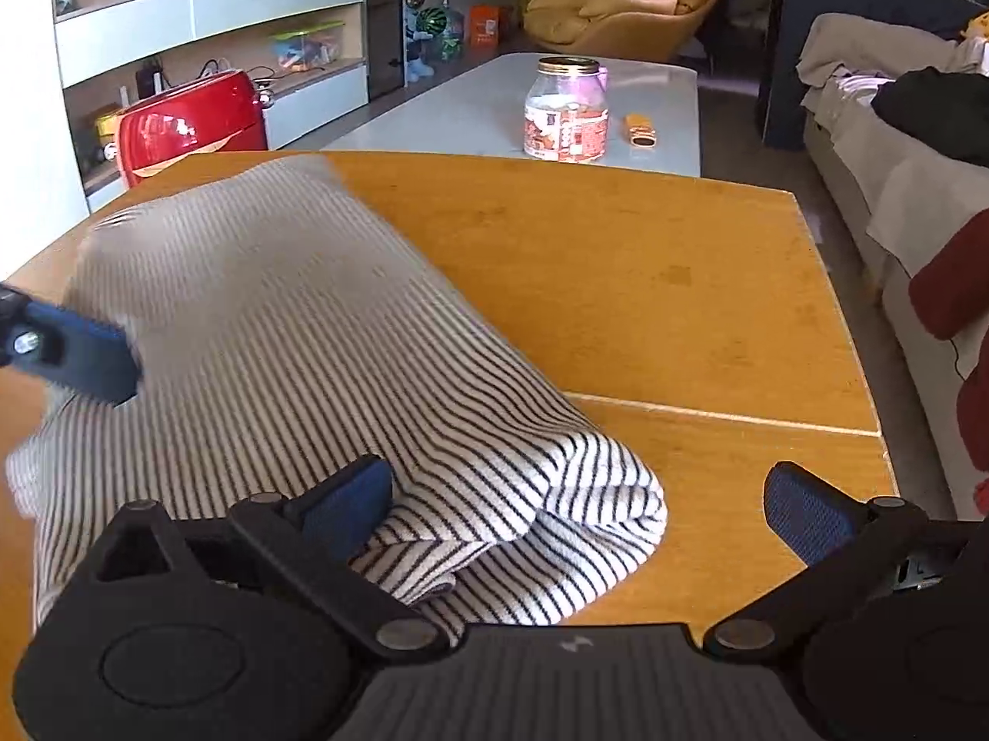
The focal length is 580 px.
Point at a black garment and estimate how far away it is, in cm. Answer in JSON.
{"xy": [970, 117], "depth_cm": 97.5}
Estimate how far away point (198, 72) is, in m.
1.800
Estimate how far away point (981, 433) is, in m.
0.496
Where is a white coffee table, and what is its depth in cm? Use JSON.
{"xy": [493, 110], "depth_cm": 103.0}
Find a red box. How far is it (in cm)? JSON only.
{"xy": [193, 125], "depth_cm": 65.2}
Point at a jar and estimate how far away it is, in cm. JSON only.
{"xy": [566, 110], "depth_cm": 74.1}
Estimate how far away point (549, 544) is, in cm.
14.6
